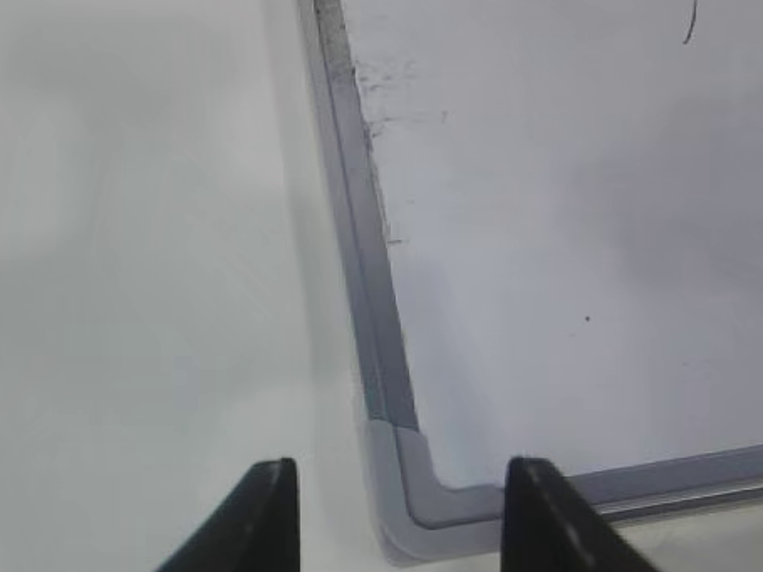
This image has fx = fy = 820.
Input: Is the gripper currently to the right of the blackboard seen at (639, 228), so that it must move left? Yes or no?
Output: No.
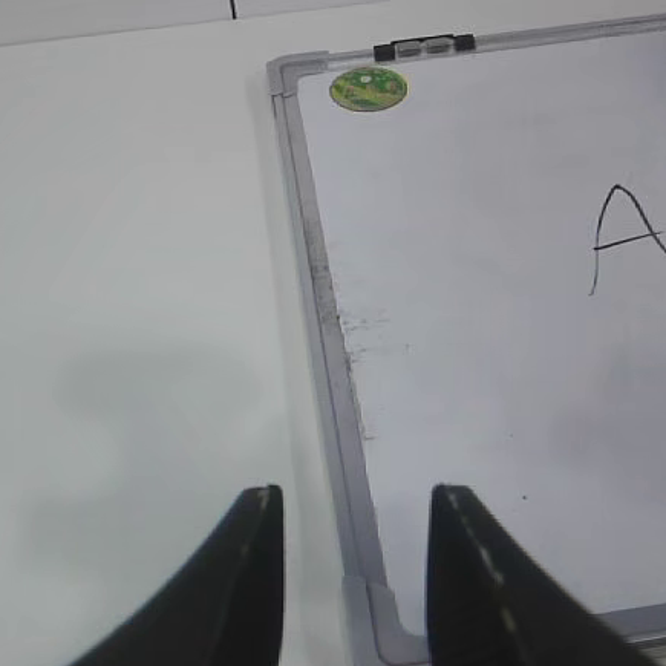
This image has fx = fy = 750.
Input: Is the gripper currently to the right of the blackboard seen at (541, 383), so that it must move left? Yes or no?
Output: No.
